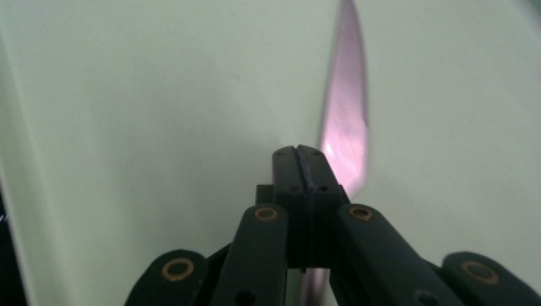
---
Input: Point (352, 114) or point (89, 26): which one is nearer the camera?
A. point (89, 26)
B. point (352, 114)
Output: B
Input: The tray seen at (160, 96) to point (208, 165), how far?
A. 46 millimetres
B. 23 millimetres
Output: A
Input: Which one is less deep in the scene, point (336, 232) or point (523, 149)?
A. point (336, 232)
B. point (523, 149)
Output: A
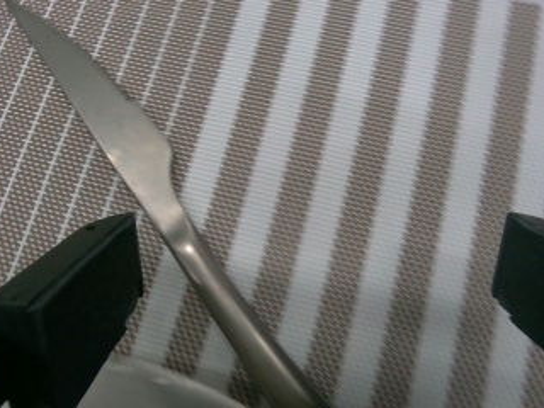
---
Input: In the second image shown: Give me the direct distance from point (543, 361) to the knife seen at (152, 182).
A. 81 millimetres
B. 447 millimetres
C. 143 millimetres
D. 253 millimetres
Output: C
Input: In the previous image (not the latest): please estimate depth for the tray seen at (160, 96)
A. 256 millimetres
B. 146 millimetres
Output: B
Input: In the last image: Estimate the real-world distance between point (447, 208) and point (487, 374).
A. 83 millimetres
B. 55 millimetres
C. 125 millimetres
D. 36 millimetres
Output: B
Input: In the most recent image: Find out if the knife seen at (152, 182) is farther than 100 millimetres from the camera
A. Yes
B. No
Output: A
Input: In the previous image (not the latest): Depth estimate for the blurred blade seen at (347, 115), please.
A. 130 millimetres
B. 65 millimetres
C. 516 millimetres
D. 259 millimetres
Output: A
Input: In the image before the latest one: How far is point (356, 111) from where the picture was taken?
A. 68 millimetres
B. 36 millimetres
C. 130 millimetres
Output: C
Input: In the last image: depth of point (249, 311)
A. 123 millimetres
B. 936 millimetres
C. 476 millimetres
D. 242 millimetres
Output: A
